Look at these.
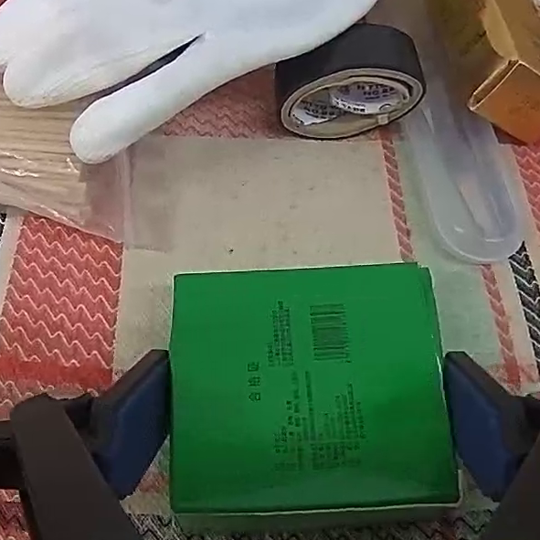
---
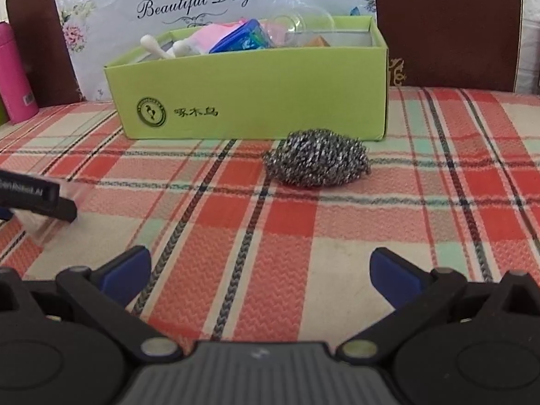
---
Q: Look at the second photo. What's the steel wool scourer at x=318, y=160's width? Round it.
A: about 4cm
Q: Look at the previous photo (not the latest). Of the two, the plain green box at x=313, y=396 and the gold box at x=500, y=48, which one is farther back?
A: the gold box
